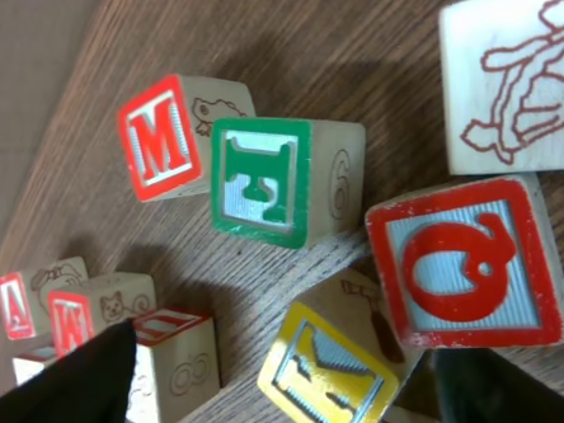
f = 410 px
If you push the small pale wooden cube seen at (x=550, y=41) sideways from its left side, as seen from the camera, does it move toward the gripper or away from the gripper? -> away from the gripper
Which side of the gripper, from the camera's view, would a correct description put the small pale wooden cube seen at (x=550, y=41) on, right or left? -> right
